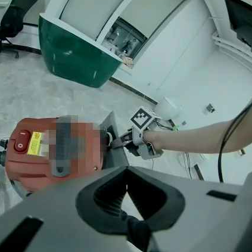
Estimate how far from the lens pixel (102, 96) is. (Unit: feet) ~4.0 ft
The white wall at pixel (182, 60) — depth, in feet? ~5.4 ft
Work out how far the white wall at pixel (182, 60) is from pixel (118, 74). (Unit: feet) ~5.1 ft
what is distance between pixel (143, 94) and the curved green reception counter at pixel (75, 57)
(Unit: feet) ~5.8 ft
Which lies at the greater depth: pixel (64, 102) or pixel (115, 41)? pixel (115, 41)
Depth reading at the curved green reception counter at pixel (75, 57), in feet? ~2.5 ft
